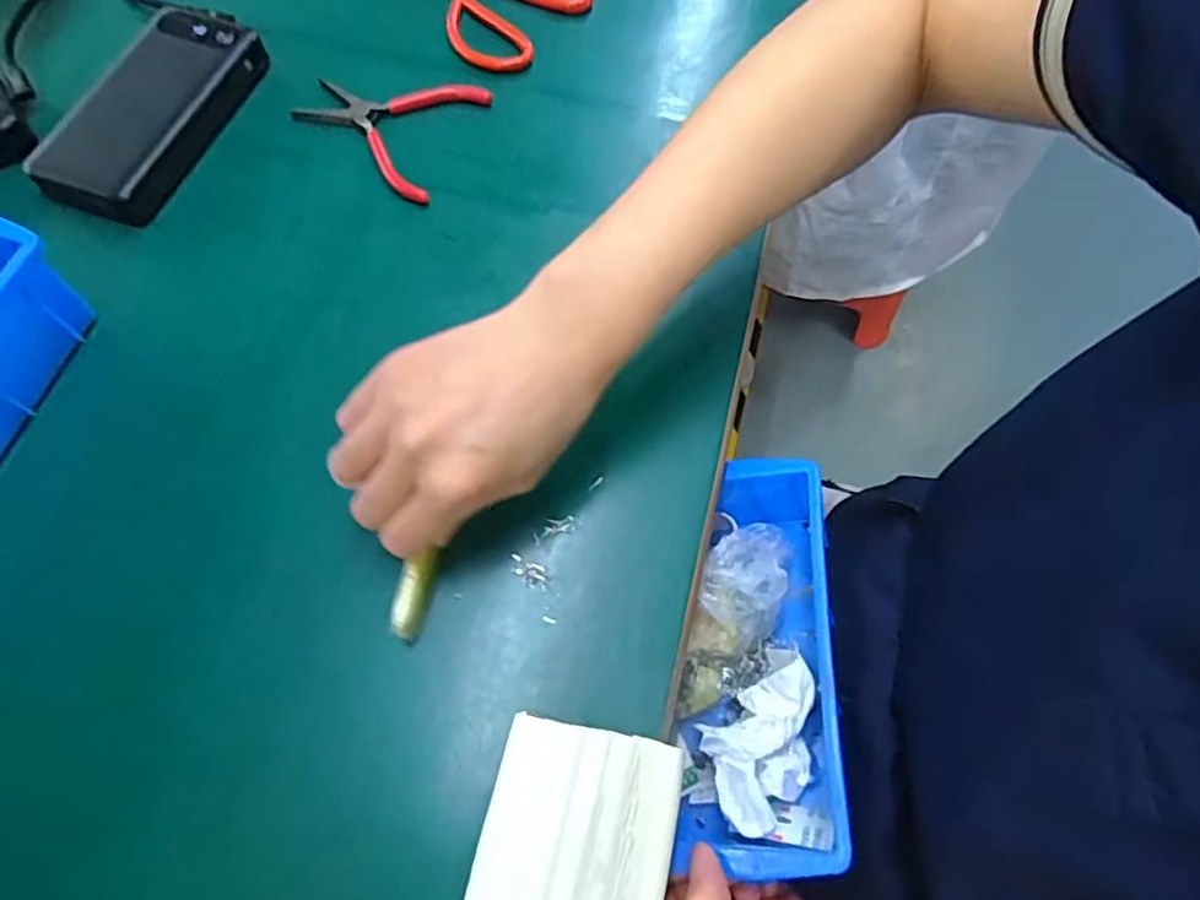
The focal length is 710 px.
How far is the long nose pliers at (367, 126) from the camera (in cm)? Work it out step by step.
Edge pixels: (290, 112), (429, 199)
Actual size parallel to the image plane ≈ 10.6 cm
Size in pixels = √((429 − 290)² + (199 − 112)²) = 164 px
Depth = focal length × actual size / size in pixels = 710 × 10.6 / 164 = 45.9 cm
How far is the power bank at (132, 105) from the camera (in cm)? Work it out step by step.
Edge pixels: (236, 22), (68, 206)
Actual size parallel to the image plane ≈ 15.7 cm
Size in pixels = √((236 − 68)² + (206 − 22)²) = 249 px
Depth = focal length × actual size / size in pixels = 710 × 15.7 / 249 = 44.8 cm
